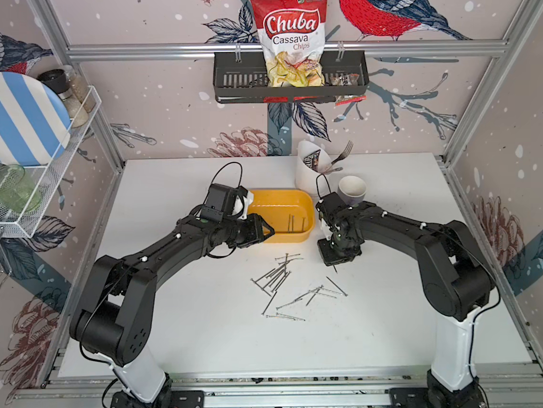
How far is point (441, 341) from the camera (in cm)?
60.8
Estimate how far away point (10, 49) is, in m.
0.782
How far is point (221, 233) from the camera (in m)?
0.719
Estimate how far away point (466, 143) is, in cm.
119.1
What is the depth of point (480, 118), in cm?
110.8
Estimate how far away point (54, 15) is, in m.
0.874
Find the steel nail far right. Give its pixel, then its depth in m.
(327, 277), 0.952 m
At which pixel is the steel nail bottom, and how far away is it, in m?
(269, 316), 0.882 m
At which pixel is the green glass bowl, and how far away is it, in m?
(7, 185), 0.702 m
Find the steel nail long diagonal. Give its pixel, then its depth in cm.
(309, 292), 92.5 cm
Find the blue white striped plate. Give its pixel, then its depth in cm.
(15, 118), 73.8 cm
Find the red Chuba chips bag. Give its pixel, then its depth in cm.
(290, 25), 81.5 cm
